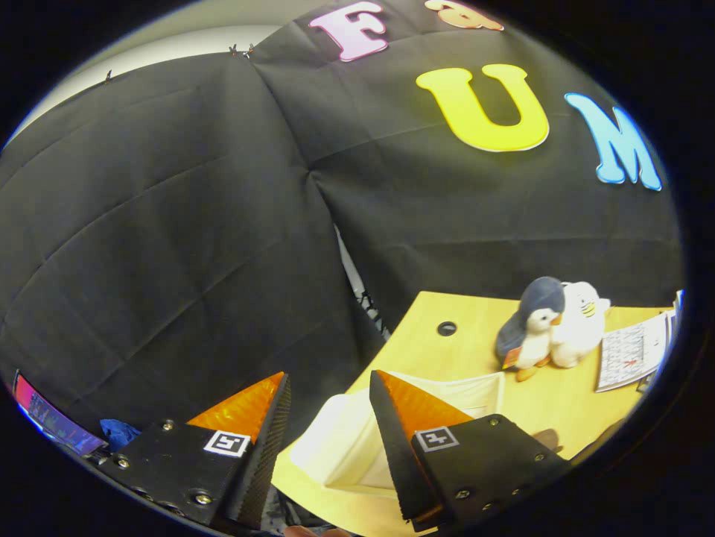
farther of the wooden table at [477, 335] and the dark penguin at [529, 320]: wooden table
lens-to-pixel [509, 408] distance (cm): 33.5
range to pixel [264, 287] (cm): 72.4
